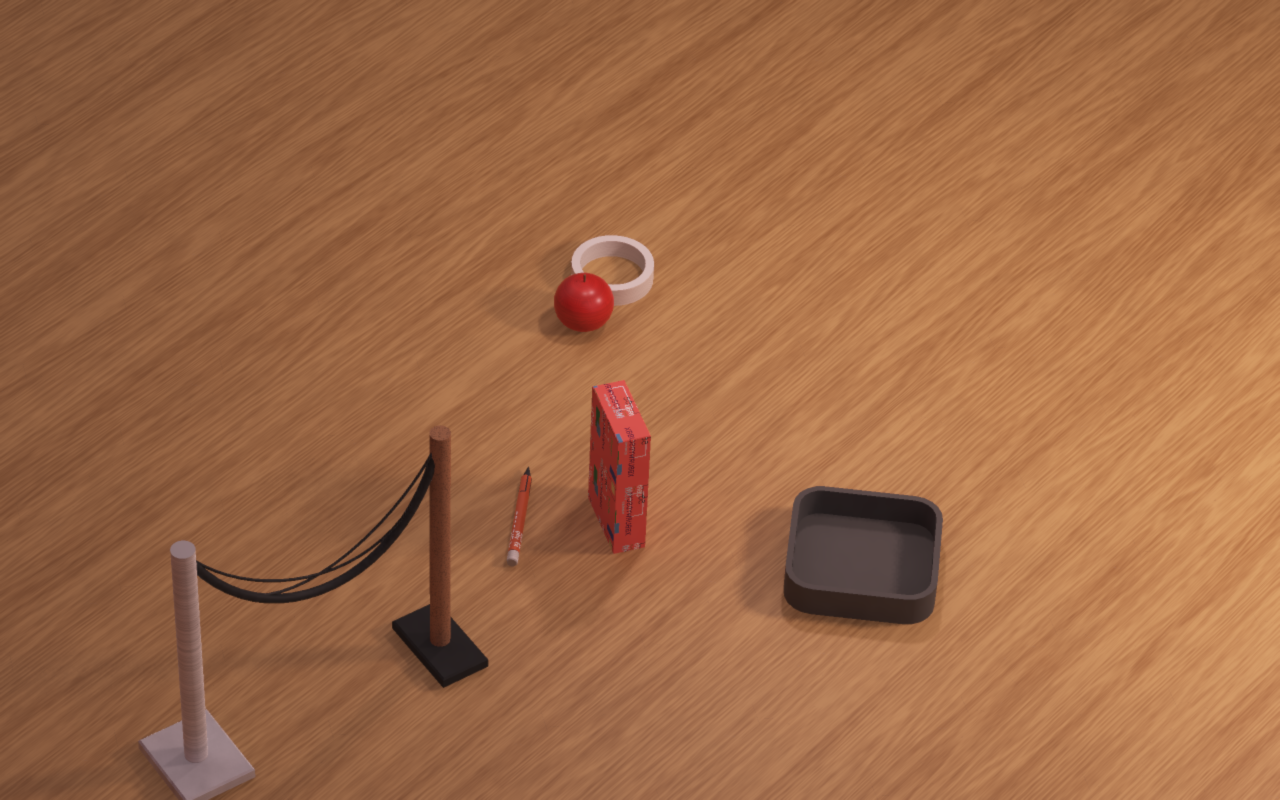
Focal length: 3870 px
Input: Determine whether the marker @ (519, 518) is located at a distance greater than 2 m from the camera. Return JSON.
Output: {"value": true}
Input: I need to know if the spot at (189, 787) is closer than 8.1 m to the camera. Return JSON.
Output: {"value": true}
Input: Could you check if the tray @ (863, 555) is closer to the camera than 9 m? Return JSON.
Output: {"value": true}
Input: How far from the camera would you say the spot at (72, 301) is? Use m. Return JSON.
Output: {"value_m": 4.43}
